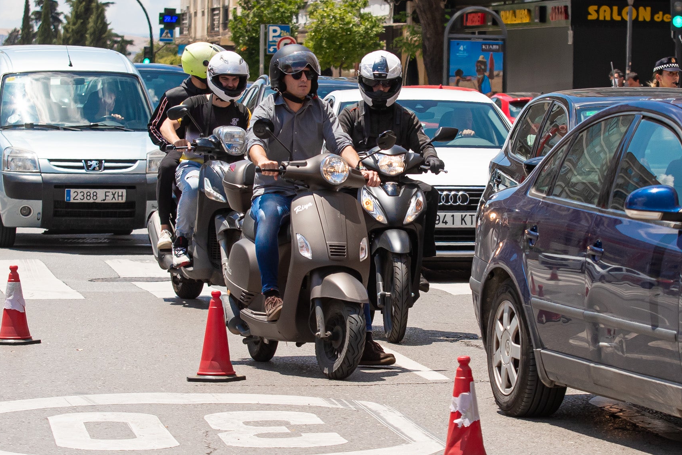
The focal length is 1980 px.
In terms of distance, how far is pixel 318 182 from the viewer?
446 inches

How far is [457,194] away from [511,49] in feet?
104

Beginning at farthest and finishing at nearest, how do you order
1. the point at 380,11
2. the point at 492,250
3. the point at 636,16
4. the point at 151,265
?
the point at 380,11, the point at 636,16, the point at 151,265, the point at 492,250

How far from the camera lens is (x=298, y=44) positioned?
1110 cm

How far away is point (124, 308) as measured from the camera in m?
15.0

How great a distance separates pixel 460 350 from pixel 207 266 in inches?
107

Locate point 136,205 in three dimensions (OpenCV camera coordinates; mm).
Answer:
(-2072, -222, 20253)

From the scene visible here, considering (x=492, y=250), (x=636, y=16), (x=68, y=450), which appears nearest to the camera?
(x=68, y=450)

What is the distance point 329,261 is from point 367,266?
364 mm

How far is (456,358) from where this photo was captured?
12140 millimetres

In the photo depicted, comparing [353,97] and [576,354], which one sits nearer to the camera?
[576,354]

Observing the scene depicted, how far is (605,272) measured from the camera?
887 centimetres

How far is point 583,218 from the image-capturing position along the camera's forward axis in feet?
30.4

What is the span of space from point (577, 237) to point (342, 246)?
2271mm

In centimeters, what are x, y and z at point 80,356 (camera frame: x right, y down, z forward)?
(-158, 78, 1209)

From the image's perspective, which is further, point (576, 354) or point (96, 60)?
point (96, 60)

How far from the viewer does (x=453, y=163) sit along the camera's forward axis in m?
18.3

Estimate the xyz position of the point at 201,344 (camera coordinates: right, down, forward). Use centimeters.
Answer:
(-91, 76, 1295)

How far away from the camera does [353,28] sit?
55.7 meters

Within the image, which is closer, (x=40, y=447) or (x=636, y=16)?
(x=40, y=447)

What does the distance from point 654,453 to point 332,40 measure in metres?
47.7

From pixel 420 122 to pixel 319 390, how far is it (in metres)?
5.11

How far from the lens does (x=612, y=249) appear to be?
348 inches
